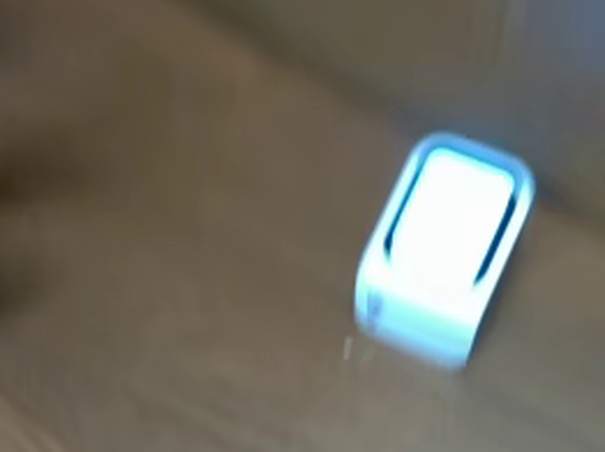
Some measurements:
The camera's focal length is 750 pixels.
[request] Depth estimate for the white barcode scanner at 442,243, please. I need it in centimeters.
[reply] about 49.9 cm
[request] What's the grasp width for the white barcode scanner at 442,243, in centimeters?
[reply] about 8.9 cm
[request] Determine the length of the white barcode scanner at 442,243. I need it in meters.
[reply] about 0.151 m
